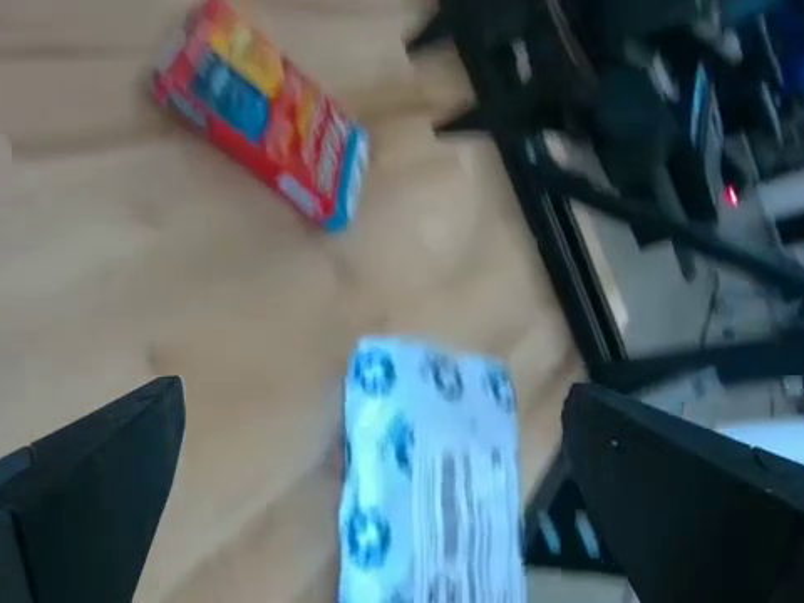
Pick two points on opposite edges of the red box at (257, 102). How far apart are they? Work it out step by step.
Physical size ~ 13.8 cm
Edge pixels: (176, 40), (362, 183)
Size in pixels = sqrt((362 - 176)**2 + (183 - 40)**2) = 235 px
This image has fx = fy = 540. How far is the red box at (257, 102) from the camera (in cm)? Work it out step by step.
Distance = focal length * physical size / size in pixels = 540 * 13.8 / 235 = 31.7 cm
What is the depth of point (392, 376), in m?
0.301
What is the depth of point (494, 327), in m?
0.492
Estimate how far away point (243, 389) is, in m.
0.285
